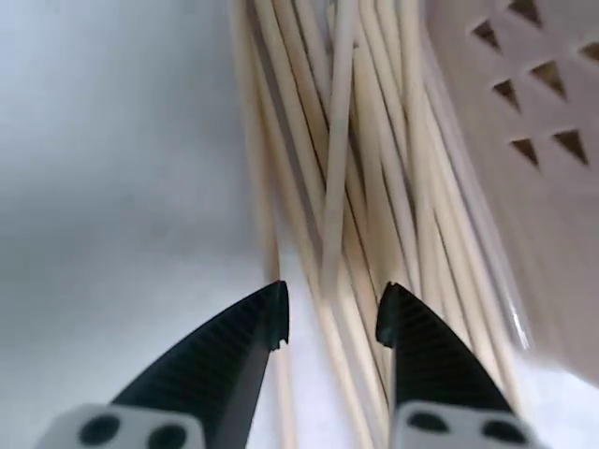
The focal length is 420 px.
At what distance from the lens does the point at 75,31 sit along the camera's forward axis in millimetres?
127

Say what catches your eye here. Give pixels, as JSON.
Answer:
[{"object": "basket wall", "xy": [533, 187]}]

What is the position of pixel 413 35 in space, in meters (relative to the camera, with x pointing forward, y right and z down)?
(0.133, 0.033, -0.060)

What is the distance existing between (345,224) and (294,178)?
2.3cm

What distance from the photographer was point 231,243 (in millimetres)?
138

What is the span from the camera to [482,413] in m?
0.076

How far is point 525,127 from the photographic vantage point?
112 mm

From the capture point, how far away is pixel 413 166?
138 mm

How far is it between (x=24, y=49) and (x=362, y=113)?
10.3 cm

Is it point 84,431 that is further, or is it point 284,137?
point 284,137

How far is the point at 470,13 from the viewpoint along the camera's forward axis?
115 mm

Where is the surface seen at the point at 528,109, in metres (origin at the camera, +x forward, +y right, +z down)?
(0.108, 0.056, -0.029)

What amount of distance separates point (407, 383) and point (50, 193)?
0.116 metres

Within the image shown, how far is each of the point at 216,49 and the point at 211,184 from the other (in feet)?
0.140

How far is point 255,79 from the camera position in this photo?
0.433 feet

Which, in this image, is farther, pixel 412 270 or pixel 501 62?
pixel 412 270

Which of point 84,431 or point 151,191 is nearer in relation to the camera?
point 84,431

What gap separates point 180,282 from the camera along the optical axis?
0.447 feet
